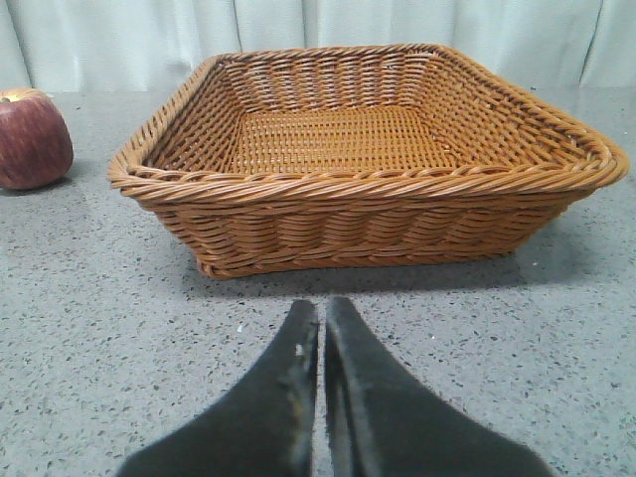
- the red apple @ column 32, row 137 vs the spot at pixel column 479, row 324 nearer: the spot at pixel column 479, row 324
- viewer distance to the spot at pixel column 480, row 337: 0.217 m
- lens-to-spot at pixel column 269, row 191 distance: 0.203 m
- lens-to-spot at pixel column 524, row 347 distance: 0.212 m
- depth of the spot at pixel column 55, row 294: 0.253 m
